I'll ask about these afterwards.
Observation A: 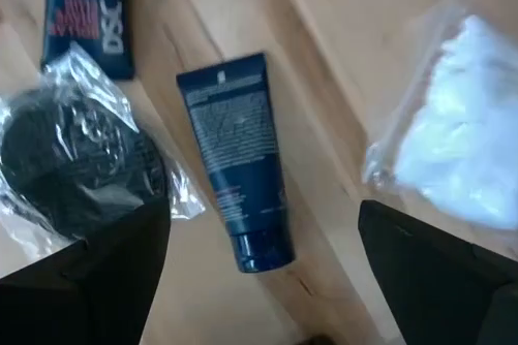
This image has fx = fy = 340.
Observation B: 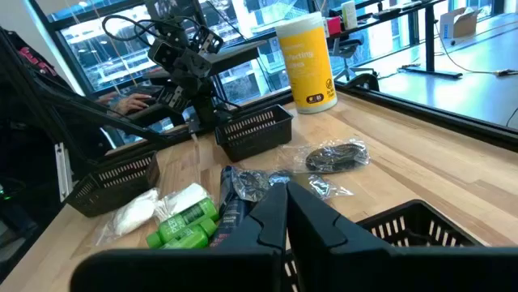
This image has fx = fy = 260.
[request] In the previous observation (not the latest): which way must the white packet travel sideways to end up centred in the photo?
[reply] Left.
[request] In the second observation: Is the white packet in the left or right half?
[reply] Left.
